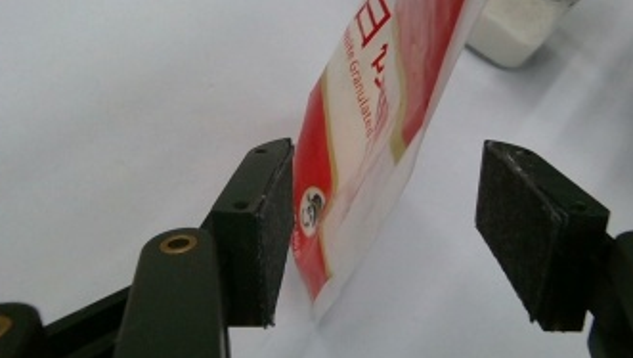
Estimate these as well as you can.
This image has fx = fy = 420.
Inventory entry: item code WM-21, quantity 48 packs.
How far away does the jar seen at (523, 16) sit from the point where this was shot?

Depth: 27.2 cm.

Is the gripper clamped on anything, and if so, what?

Nothing clearly clamped; jaws are open around a packet

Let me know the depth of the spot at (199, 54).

Roughly 26.9 cm.

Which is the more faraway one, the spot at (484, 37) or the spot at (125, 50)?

The spot at (484, 37), I'd say.

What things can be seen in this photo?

A red and white plastic packet, a clear container with white contents, and black gripper jaws are seen over a white surface.

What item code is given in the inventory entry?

The item code in the entry is WM-21.

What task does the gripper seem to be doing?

Picking up or placing a packet

